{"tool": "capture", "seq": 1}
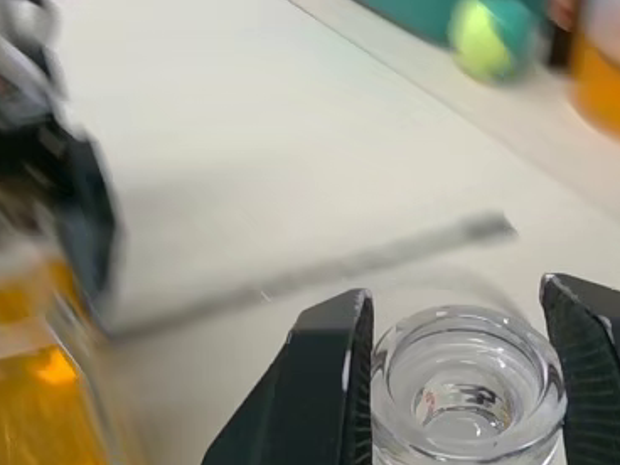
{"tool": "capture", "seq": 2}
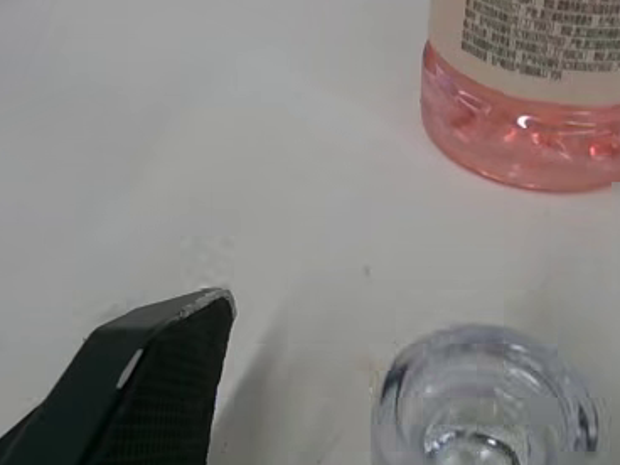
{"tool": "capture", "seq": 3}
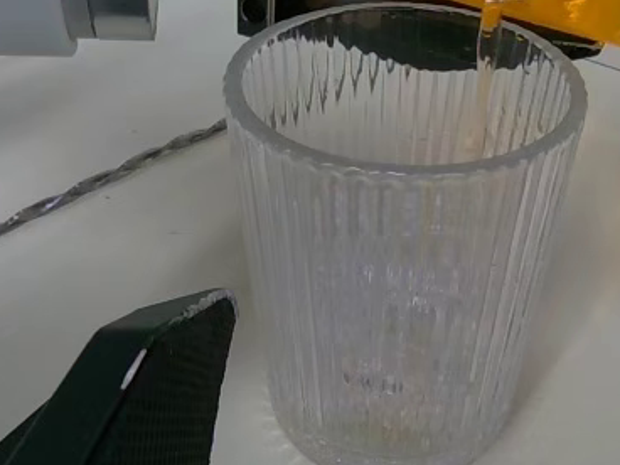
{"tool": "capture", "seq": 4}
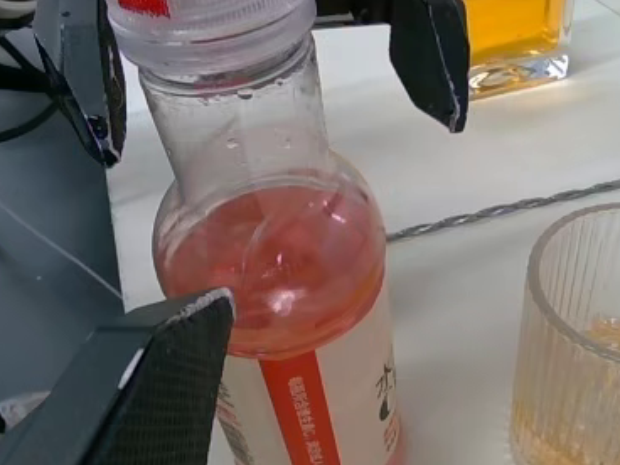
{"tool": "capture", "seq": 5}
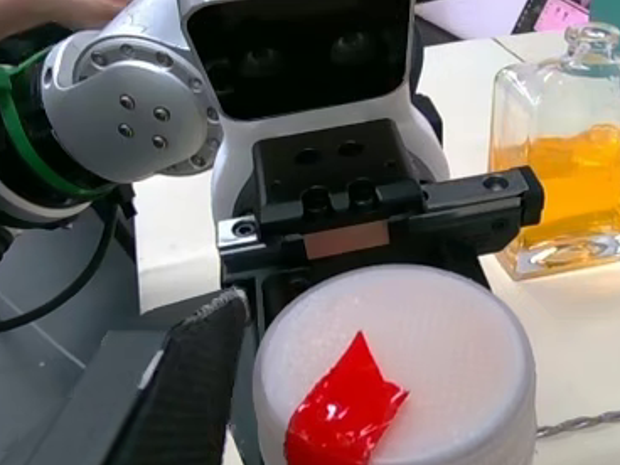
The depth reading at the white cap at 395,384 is 8 centimetres.
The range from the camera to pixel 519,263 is 39 centimetres.
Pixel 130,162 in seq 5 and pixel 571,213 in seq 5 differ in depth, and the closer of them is pixel 130,162 in seq 5.
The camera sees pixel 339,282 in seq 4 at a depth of 16 centimetres.
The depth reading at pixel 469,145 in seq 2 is 15 centimetres.
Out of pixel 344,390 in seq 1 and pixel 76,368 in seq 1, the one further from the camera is pixel 76,368 in seq 1.
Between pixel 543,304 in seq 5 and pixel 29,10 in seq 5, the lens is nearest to pixel 543,304 in seq 5.
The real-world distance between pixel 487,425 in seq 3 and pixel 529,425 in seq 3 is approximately 2 centimetres.
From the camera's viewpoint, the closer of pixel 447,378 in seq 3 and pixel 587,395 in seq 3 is pixel 447,378 in seq 3.
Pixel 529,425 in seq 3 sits 17 centimetres from the camera.
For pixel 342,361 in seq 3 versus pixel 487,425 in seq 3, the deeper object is pixel 487,425 in seq 3.
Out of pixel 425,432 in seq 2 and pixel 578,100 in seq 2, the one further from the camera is pixel 578,100 in seq 2.
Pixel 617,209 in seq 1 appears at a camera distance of 40 centimetres.
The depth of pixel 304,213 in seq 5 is 14 centimetres.
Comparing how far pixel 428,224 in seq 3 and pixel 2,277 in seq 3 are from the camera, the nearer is pixel 428,224 in seq 3.
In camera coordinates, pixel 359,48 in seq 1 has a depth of 60 centimetres.
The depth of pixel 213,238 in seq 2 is 14 centimetres.
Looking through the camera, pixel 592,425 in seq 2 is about 10 centimetres away.
